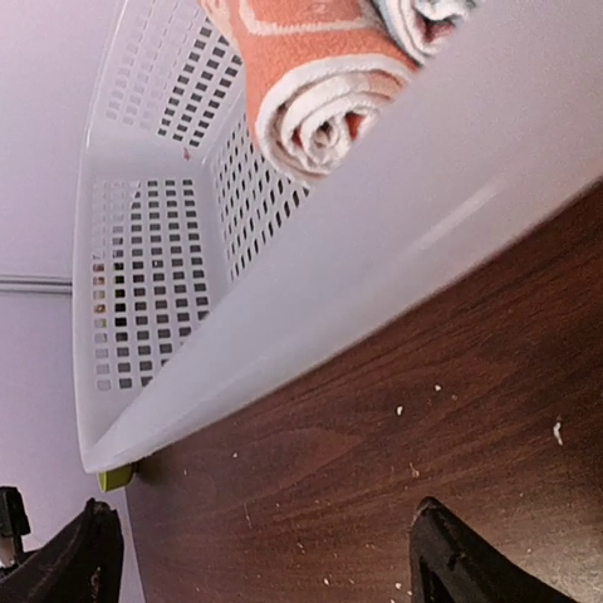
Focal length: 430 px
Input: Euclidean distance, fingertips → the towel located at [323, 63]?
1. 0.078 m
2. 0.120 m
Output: 2.
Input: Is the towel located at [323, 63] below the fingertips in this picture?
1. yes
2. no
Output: 2.
